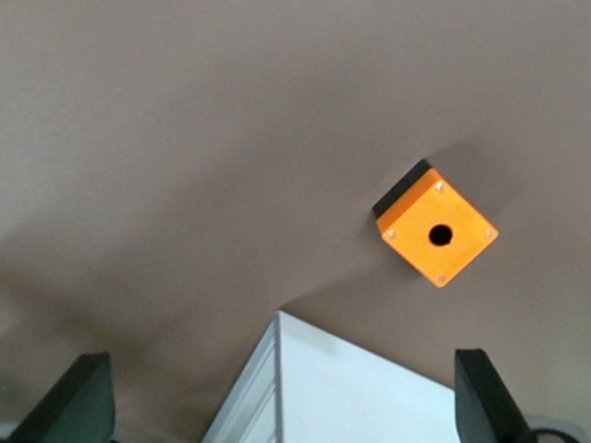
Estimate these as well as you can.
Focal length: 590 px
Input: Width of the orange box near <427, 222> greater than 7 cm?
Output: yes
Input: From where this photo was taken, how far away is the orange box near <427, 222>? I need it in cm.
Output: 50.2 cm
